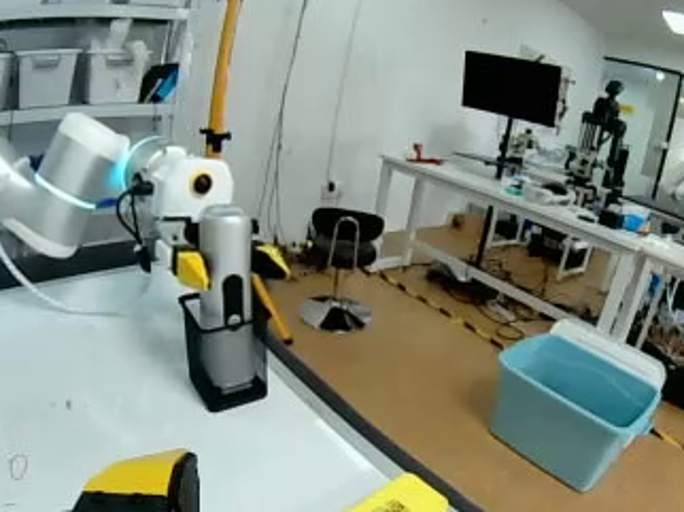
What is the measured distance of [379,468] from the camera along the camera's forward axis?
375mm

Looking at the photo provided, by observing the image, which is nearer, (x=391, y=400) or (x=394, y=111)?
(x=391, y=400)

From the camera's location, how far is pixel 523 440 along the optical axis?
4.504 feet

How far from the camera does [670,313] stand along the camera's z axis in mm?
2181

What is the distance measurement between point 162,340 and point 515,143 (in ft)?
10.76

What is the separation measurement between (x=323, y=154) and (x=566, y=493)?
2488 millimetres

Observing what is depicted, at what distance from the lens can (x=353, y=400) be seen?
5.478 ft

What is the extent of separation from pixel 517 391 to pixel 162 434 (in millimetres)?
1268

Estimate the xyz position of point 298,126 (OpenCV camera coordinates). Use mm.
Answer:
(-304, -826, 2811)

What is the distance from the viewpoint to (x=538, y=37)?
3892 mm

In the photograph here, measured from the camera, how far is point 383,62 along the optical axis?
3.01m

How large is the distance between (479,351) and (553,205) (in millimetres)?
789

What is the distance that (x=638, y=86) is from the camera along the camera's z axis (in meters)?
4.46

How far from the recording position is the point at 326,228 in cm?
192.3

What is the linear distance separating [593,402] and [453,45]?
2.98 meters

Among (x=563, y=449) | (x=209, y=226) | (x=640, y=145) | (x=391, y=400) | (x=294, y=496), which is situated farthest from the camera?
(x=640, y=145)

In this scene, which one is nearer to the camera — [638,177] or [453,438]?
[453,438]

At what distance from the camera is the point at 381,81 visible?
3054 mm

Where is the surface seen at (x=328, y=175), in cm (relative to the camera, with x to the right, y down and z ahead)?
(-10.6, -55.5, 308.2)

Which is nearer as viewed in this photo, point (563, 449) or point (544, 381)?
point (563, 449)

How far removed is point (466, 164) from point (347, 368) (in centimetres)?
153.0

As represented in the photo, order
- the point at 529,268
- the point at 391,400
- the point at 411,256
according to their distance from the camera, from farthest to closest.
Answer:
the point at 529,268
the point at 411,256
the point at 391,400

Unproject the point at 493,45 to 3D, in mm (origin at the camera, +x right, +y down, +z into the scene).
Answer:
(1282, -1930, 3574)
